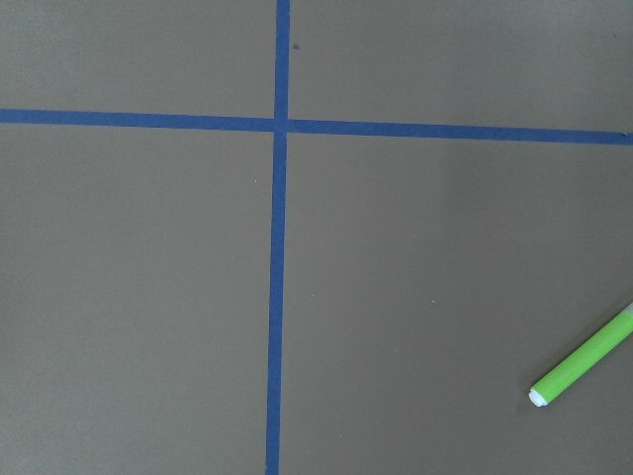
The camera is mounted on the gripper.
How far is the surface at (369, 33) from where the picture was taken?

34.8 centimetres

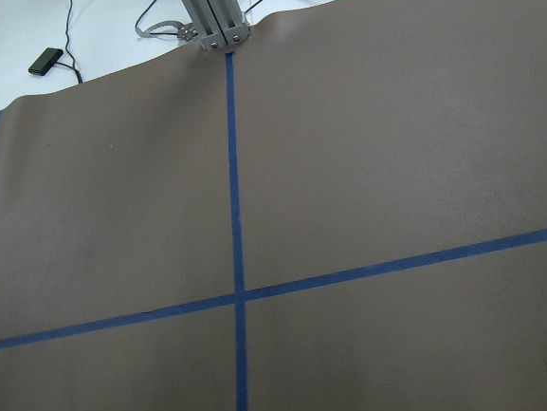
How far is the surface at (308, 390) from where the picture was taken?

35.9 centimetres

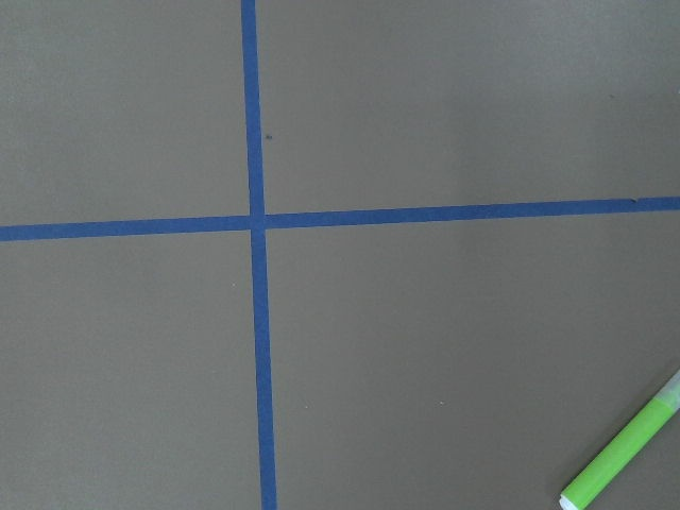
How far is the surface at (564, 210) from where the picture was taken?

35.3 centimetres

